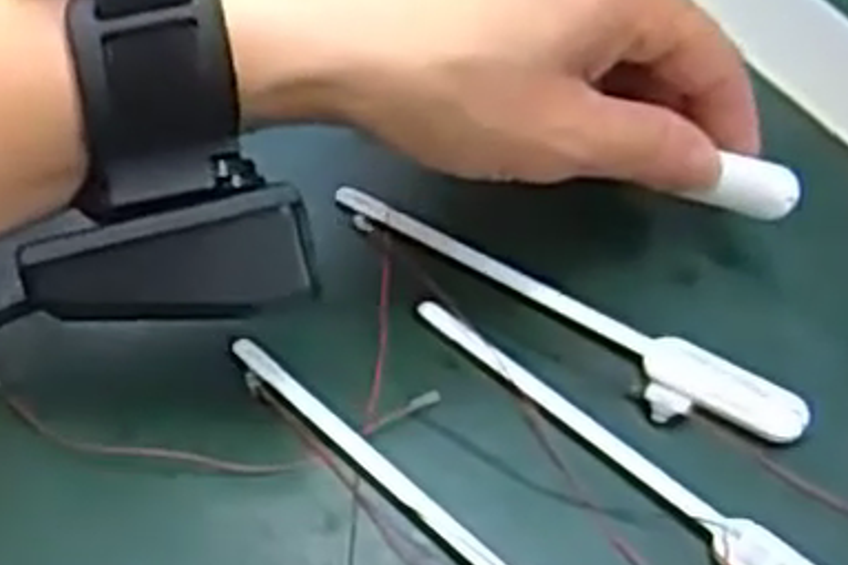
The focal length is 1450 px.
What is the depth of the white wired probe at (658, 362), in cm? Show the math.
Edge pixels: (336, 202), (810, 422)
Physical span ≈ 14.6 cm
Apparent span = √((810 - 336)² + (422 - 202)²) = 523 px
Distance = focal length × physical span / apparent span = 1450 × 14.6 / 523 = 40.5 cm
